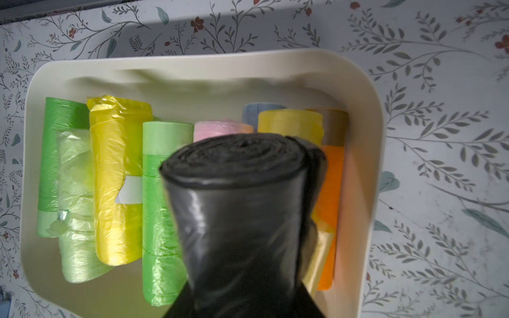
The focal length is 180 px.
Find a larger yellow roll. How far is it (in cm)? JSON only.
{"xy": [119, 116], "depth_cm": 15.2}
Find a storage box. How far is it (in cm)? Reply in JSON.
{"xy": [198, 87], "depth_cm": 19.9}
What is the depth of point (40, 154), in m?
0.215
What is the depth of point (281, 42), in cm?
20.1
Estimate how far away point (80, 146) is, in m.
0.166
